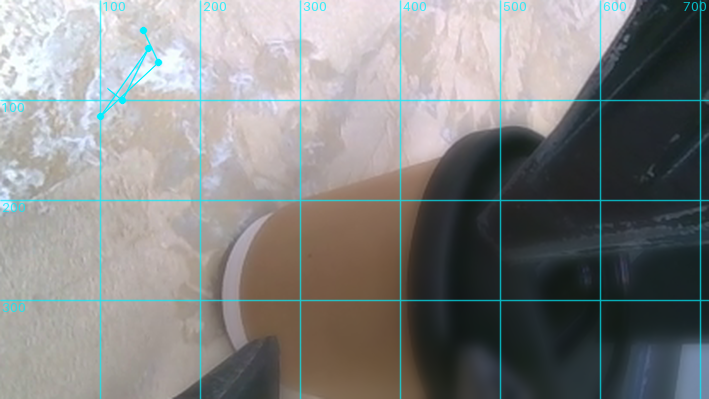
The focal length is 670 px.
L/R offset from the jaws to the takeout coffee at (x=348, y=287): 0.5 centimetres to the left
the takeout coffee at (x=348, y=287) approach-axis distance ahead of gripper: 2.1 centimetres
